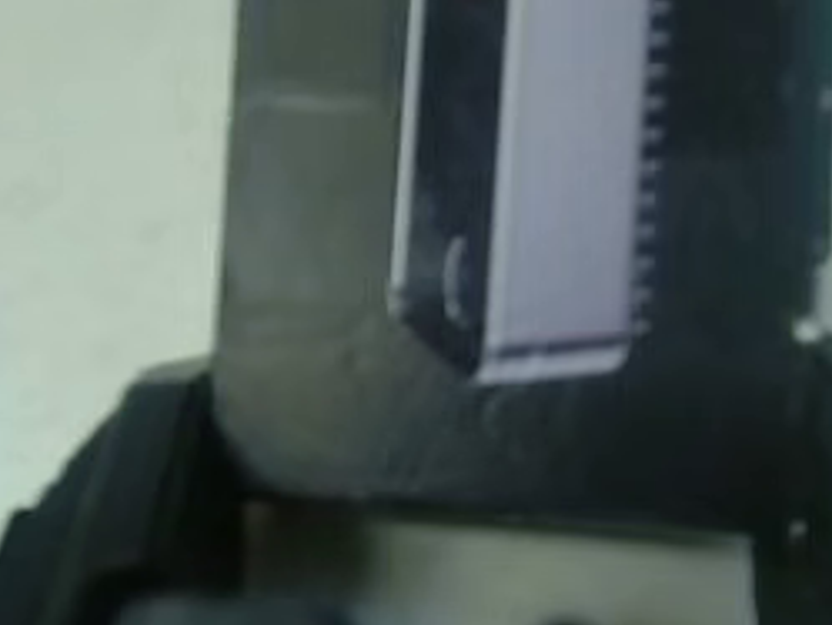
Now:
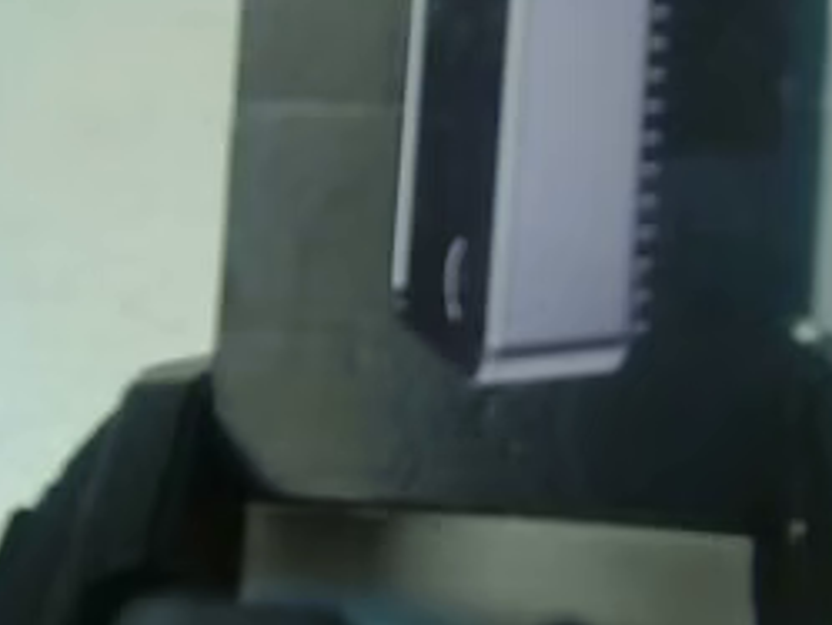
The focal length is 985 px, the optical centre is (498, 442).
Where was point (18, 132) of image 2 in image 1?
[161, 3]
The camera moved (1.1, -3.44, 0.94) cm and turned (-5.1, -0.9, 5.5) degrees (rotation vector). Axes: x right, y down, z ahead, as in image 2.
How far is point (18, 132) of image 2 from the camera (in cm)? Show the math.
Same point in image 1: (161, 3)
Lens distortion: small
Corrected for the turn = (161, 3) rotated by (5.1, 0.9, -5.5) degrees = (118, -68)
Shift in y = -68 - 132 = -200 px
Pixels from centre = -68 - 442 = -510 px
Depth = (focal length · move down - pixels from centre · move ahead) / shift = (985 · (-3.44) - (-510) · 0.94) / (-200) = (-3388.4 - (-479.4)) / (-200) = -2909 / (-200) = 14.5 cm
